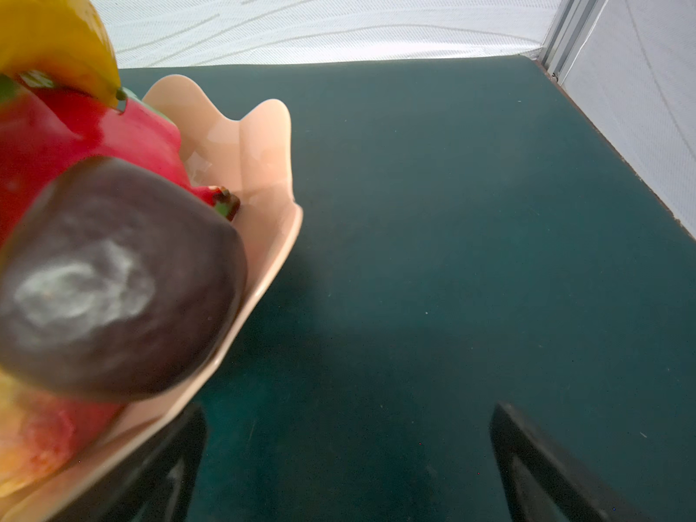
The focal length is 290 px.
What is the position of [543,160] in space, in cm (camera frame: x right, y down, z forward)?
(18.0, -8.7, 27.8)

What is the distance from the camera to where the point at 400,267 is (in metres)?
0.198

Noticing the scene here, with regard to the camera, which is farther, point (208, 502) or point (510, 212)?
point (510, 212)

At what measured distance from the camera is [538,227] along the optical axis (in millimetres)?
226

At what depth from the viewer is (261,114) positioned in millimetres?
190

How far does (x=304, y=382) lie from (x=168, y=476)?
0.079 m

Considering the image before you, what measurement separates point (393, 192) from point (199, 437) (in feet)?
0.652

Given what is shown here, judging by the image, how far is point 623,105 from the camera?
301 millimetres

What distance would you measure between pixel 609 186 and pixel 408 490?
281 millimetres

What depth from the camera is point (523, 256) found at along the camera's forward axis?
0.209m

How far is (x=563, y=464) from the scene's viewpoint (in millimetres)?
73

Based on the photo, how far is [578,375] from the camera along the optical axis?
16.5 cm

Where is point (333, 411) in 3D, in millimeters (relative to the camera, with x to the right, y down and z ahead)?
(-8, 71, 148)

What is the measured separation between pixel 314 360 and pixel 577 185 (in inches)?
10.26

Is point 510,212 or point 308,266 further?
point 510,212

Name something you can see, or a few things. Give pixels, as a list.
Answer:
- dark brown fruit (110, 279)

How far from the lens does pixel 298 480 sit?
0.132m

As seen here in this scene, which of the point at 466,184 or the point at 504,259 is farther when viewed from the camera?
the point at 466,184
